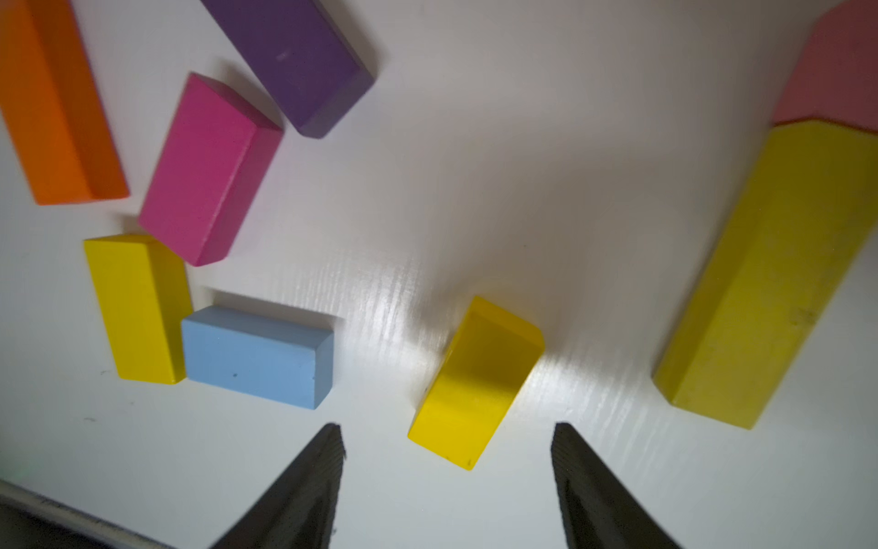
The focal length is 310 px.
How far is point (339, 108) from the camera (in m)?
0.108
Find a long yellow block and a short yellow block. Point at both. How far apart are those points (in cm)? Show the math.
Long yellow block: at (769, 271), depth ~ 9.8 cm
Short yellow block: at (475, 381), depth ~ 11.8 cm
Difference in the image plane ~ 9.9 cm
Depth difference = 11.8 - 9.8 = 2.0 cm
Distance = sqrt(difference in the image plane**2 + depth difference**2) = sqrt(9.9**2 + 2.0**2) = 10.1 cm
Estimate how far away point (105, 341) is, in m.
0.151
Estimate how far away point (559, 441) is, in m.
0.100
